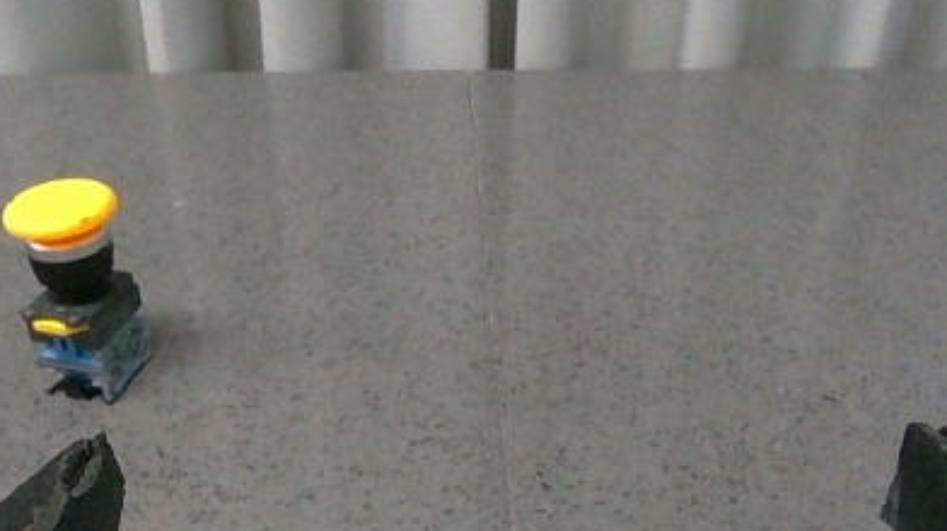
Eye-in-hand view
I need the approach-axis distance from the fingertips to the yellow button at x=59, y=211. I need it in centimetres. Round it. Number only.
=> 21
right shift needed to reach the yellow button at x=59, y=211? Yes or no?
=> No
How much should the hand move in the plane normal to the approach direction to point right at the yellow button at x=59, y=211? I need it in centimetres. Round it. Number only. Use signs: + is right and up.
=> (-13, -8)
